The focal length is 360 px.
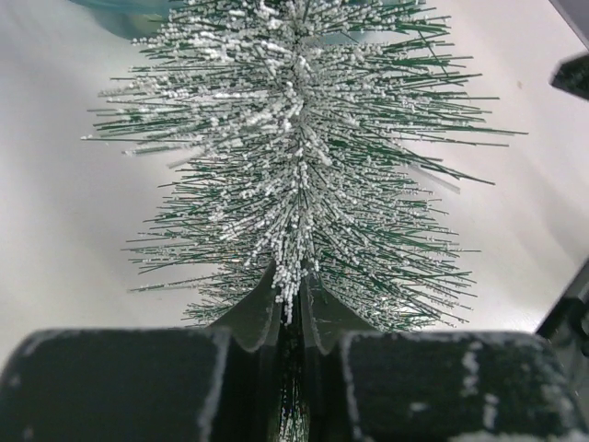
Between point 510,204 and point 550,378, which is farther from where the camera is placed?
point 510,204

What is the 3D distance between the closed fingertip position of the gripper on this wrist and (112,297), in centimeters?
23.3

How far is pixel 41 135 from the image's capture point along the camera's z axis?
1.047 ft

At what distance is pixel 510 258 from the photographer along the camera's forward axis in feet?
1.393

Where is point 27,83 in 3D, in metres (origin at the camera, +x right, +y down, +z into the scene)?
(-0.246, -0.128, 0.323)

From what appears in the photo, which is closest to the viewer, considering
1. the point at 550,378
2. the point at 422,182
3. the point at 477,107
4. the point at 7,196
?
the point at 550,378

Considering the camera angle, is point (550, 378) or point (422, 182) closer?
point (550, 378)

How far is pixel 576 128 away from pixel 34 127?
642 millimetres

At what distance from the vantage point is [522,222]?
1.437ft

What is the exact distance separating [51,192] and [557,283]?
0.559 metres

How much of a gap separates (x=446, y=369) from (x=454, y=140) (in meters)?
0.451

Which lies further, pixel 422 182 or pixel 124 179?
pixel 422 182

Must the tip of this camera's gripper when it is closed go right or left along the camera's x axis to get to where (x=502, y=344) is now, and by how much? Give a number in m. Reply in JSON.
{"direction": "right", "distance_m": 0.021}

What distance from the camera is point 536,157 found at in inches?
18.14

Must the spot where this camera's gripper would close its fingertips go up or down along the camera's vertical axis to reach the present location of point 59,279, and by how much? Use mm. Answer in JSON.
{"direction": "down", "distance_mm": 30}

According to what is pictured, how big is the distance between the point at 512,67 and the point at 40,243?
1.907 feet

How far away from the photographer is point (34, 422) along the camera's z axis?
2.9 centimetres

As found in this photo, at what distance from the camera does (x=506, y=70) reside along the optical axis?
47.3 cm

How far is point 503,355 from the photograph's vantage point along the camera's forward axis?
0.107 feet

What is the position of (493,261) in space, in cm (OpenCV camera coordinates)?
(22.9, 4.5, 41.8)

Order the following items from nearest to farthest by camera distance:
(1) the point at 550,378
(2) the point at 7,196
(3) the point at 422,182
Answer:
(1) the point at 550,378 → (2) the point at 7,196 → (3) the point at 422,182

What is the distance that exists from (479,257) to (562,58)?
0.331 m

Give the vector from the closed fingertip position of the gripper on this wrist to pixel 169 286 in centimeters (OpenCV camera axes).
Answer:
(-11.4, 3.9, 17.6)

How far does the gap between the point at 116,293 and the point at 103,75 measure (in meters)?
0.206

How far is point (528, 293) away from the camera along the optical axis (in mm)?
423

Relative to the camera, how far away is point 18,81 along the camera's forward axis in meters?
0.322

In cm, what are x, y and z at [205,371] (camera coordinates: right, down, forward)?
(-0.9, 1.4, 3.3)
